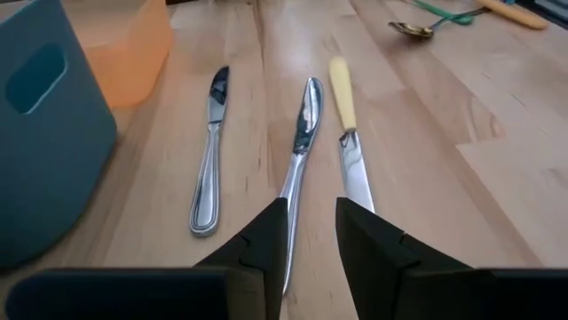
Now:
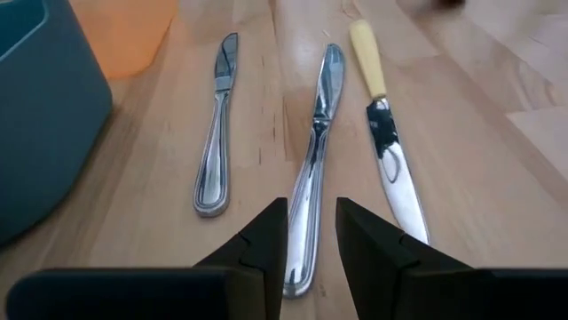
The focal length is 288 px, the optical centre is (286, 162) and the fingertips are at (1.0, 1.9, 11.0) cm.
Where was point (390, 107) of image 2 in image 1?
[359, 139]
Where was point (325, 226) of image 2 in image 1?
[299, 243]
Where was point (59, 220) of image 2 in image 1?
[69, 245]
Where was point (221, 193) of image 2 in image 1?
[213, 216]
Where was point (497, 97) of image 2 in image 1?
[450, 129]
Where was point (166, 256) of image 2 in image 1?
[165, 264]
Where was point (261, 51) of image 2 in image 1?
[250, 84]
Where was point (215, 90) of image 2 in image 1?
[208, 121]
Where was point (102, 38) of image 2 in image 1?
[107, 71]
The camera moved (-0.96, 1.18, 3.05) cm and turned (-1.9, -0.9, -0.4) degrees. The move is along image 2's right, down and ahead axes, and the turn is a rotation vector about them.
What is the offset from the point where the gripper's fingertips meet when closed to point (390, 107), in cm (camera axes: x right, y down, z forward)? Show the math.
Same point in image 1: (359, 139)
Lens distortion: small
With the camera's turn undone = (359, 139) rotated by (1.9, 0.9, 0.4) degrees = (364, 130)
Shift in x = 364 - 390 = -26 px
Pixels from centre = 364 - 286 = 78 px
Depth = (focal length · move right - pixels from centre · move ahead) / shift = (288 · (-0.96) - 78 · 3.05) / (-26) = (-276.48 - 237.9) / (-26) = -514.38 / (-26) = 19.8 cm
Right of the camera = (x - centre x) · depth / focal length = (390 - 286) · 19.8 / 288 = 7.2 cm
Down from the camera = (y - centre y) · depth / focal length = (107 - 162) · 19.8 / 288 = -3.8 cm
Offset = (right, down, depth) - fingertips = (7.2, -3.8, 19.8) - (1.0, 1.9, 11.0) = (6.2, -5.7, 8.8) cm
Would the fingertips close on that exact spot? no
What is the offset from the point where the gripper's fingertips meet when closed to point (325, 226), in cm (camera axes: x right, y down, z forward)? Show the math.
Same point in image 1: (299, 243)
Lens distortion: small
With the camera's turn undone = (299, 243) rotated by (1.9, 0.9, 0.4) degrees = (303, 233)
Shift in x = 303 - 325 = -22 px
Pixels from centre = 303 - 286 = 17 px
Depth = (focal length · move right - pixels from centre · move ahead) / shift = (288 · (-0.96) - 17 · 3.05) / (-22) = (-276.48 - 51.85) / (-22) = -328.33 / (-22) = 14.9 cm
Right of the camera = (x - centre x) · depth / focal length = (325 - 286) · 14.9 / 288 = 2.0 cm
Down from the camera = (y - centre y) · depth / focal length = (226 - 162) · 14.9 / 288 = 3.3 cm
Offset = (right, down, depth) - fingertips = (2.0, 3.3, 14.9) - (1.0, 1.9, 11.0) = (1.0, 1.4, 3.9) cm
Would the fingertips close on that exact spot? no
